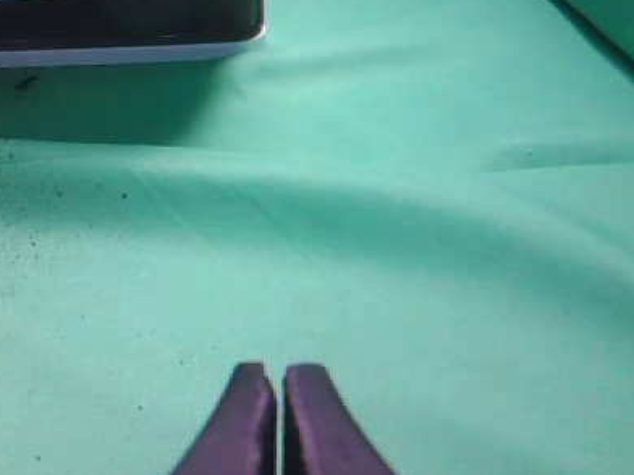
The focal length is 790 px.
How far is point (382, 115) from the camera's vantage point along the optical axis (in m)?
0.424

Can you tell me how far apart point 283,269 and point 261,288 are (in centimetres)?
1.4

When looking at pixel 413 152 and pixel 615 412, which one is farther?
pixel 413 152

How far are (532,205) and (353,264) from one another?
0.090 metres

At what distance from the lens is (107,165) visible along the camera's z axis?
0.375 m

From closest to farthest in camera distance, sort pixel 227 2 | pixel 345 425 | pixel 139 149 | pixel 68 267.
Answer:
pixel 345 425, pixel 68 267, pixel 139 149, pixel 227 2

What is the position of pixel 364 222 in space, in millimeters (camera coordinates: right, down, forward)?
(21, -7, 349)

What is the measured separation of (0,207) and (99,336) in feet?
0.314

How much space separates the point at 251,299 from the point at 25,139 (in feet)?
0.536

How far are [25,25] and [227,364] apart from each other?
273 mm

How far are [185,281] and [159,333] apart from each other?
28 millimetres

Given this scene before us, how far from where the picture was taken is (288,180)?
367 millimetres

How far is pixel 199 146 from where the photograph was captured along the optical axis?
0.404 m

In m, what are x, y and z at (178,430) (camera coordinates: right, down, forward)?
(-0.047, 0.066, 0.275)

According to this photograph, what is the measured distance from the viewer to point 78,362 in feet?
0.974

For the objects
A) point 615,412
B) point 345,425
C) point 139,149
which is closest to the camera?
point 345,425

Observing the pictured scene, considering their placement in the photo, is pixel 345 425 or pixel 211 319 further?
pixel 211 319

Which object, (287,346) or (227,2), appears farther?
(227,2)

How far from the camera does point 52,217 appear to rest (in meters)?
0.353

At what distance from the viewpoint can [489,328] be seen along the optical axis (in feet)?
1.008

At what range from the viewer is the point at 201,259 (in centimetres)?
33.5

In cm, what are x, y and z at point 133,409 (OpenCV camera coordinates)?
(-6.5, 6.0, 28.1)

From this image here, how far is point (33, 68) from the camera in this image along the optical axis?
0.467 meters
